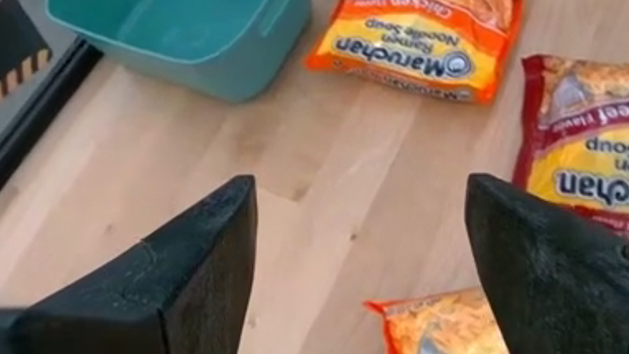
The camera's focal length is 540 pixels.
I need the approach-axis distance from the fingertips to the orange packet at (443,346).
0.116 m.
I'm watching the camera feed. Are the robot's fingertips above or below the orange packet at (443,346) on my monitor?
Above.
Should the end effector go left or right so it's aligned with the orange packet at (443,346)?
Right.
